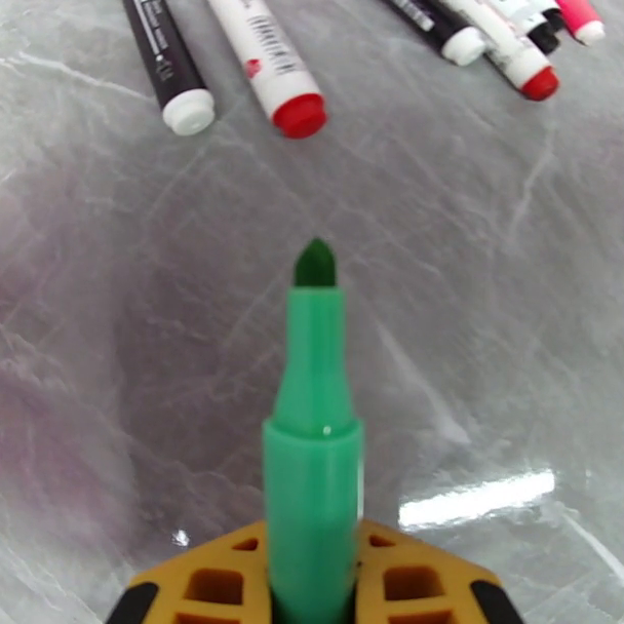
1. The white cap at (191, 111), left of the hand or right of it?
left
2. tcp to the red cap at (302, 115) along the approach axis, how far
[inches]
2.4 inches
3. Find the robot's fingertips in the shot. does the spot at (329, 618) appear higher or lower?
lower
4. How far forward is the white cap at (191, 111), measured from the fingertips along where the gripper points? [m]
0.062 metres
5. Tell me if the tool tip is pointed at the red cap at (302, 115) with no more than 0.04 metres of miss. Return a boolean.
false
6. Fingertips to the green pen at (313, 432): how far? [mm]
49 millimetres
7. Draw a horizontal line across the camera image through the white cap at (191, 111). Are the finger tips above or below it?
below
